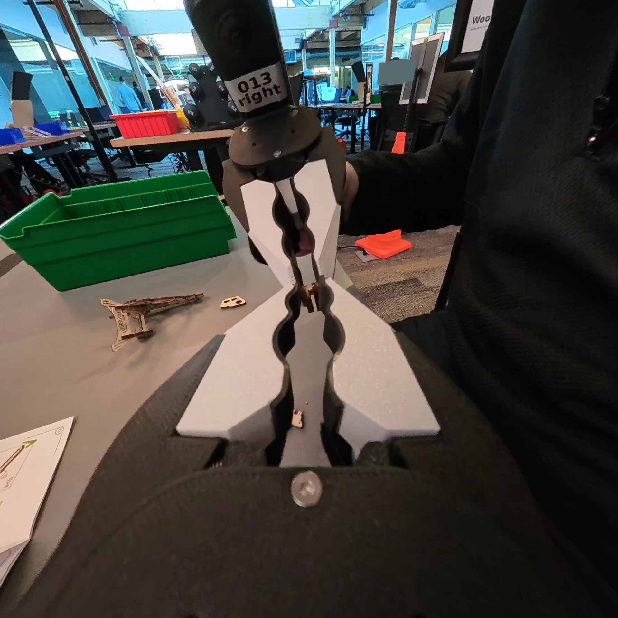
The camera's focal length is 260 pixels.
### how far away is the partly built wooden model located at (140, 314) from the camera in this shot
30.4 centimetres.

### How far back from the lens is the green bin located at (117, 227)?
37.0 centimetres.

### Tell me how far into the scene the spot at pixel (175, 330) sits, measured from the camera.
31.5 centimetres.

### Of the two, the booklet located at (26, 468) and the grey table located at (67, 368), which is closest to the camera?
The booklet.

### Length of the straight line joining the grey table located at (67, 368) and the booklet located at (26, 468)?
10.8 centimetres.

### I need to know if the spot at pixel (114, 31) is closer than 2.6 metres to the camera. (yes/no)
No.

